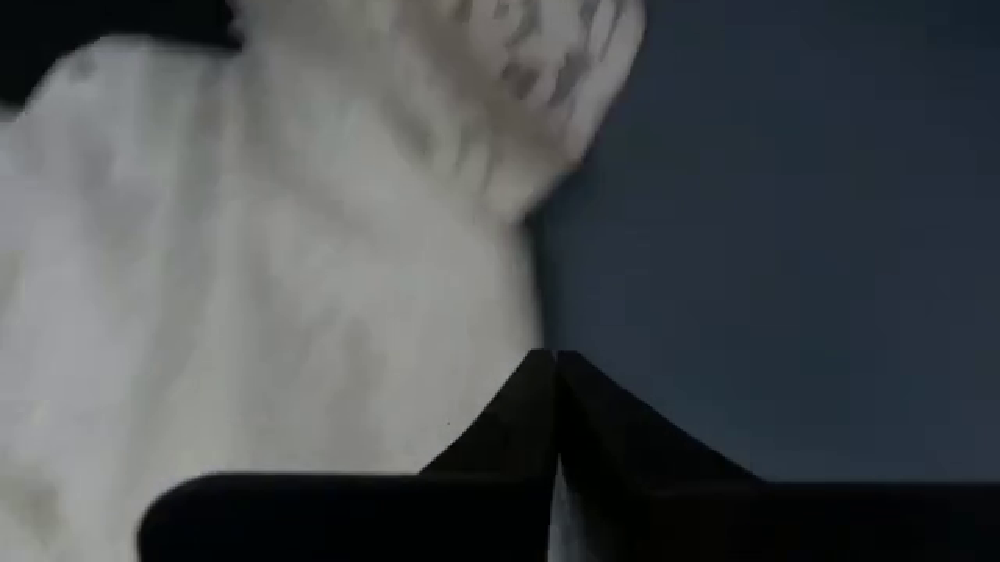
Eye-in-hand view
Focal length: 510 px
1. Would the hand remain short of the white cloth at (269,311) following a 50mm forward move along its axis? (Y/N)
Y
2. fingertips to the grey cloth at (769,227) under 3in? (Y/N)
N
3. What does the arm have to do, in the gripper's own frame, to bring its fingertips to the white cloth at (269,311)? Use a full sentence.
Using the gripper's own axes, the move from the fingertips to the white cloth at (269,311) is 12cm left, 4cm down and 13cm forward.
